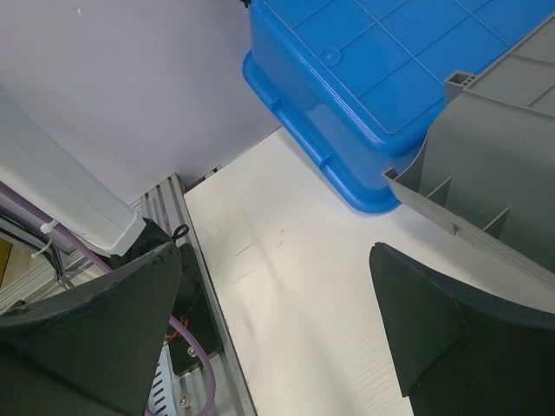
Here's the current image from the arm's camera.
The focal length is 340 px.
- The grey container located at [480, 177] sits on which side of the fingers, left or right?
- right
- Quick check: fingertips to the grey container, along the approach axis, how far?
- about 10.8 cm
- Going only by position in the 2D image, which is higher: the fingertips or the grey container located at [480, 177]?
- the grey container located at [480, 177]
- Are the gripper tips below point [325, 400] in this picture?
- no
